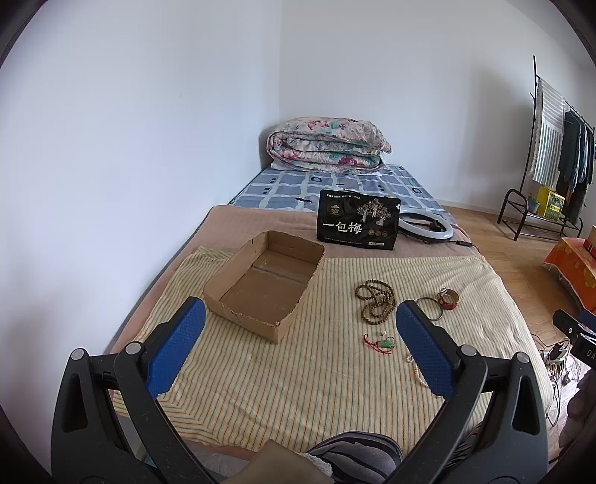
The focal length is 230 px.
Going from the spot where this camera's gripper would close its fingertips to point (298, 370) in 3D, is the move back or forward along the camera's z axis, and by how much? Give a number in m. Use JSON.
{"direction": "forward", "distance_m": 0.205}

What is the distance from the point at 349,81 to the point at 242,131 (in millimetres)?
1030

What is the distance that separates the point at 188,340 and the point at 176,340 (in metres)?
0.011

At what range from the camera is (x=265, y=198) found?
39.03 inches

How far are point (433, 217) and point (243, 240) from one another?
2.363ft

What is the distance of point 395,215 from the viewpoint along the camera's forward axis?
0.611 metres

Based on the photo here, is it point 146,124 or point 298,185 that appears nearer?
point 146,124

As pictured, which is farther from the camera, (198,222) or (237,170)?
(237,170)

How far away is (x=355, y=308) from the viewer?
0.454 meters

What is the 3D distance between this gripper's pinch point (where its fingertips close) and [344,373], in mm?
290

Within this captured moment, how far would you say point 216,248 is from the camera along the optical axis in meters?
0.622

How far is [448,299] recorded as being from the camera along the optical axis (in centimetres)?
44.7

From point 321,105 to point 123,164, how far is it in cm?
156.5

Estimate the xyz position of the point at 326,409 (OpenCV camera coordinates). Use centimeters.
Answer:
(4.2, 26.6, 27.4)

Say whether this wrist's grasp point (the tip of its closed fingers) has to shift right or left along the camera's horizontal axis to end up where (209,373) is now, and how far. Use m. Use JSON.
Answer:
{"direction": "left", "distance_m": 0.149}

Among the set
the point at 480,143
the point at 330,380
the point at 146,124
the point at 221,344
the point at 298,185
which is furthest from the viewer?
the point at 480,143

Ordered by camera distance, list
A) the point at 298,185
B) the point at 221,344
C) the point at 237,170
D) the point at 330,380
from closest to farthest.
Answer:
the point at 330,380, the point at 221,344, the point at 237,170, the point at 298,185

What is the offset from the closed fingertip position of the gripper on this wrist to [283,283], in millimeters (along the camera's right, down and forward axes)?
(-34, 74, 381)

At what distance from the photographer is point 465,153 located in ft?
5.051

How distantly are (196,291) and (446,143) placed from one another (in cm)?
204.2

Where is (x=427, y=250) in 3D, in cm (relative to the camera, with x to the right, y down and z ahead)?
(40.6, 4.7, 64.2)

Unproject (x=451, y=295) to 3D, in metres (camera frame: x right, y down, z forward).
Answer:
(0.377, 0.149, 0.462)

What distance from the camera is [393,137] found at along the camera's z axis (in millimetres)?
1611

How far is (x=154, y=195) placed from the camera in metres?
0.488

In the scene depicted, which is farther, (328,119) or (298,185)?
(328,119)

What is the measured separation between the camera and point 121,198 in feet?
1.236

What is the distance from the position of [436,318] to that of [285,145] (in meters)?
1.199
